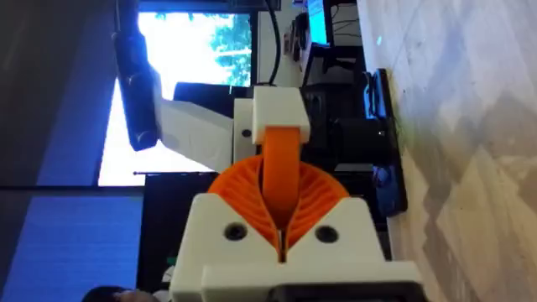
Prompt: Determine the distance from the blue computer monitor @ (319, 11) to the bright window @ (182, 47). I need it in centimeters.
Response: 278.5 cm

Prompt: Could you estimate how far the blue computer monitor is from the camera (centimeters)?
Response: 100.6 cm

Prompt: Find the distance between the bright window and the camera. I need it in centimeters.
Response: 344.6 cm

